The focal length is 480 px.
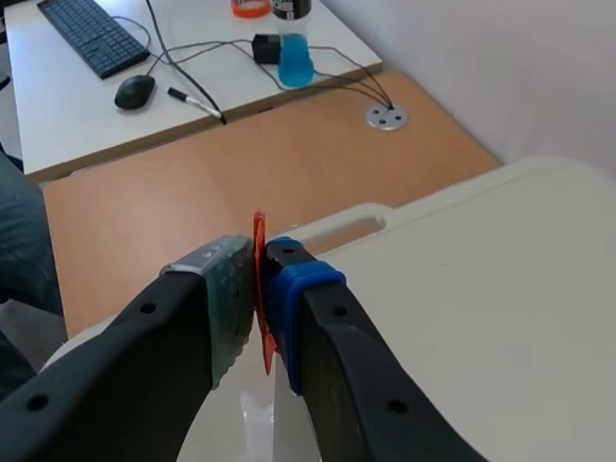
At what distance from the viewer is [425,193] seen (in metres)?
0.751

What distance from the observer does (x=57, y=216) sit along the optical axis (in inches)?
29.25

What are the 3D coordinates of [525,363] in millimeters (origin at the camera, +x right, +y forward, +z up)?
(158, 344, -97)

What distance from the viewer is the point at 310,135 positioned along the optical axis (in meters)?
0.841

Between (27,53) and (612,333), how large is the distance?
1.180 meters

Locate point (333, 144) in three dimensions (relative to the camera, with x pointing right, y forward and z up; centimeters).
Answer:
(4.4, 82.5, 14.8)

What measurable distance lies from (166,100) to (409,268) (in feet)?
2.203

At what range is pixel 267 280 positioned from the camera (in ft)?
0.391

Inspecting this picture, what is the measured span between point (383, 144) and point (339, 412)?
0.778 m

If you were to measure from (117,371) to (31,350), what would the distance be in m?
1.455

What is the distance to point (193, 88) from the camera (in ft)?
3.022

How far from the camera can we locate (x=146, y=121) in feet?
2.840

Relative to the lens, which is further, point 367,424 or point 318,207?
point 318,207

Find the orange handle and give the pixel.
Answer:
(259,300)

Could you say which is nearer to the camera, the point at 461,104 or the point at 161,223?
the point at 161,223

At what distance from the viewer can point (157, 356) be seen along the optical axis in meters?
0.082

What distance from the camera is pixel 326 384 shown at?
8.3 centimetres

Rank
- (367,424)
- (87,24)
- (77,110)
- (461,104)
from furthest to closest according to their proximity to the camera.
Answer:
(87,24), (77,110), (461,104), (367,424)
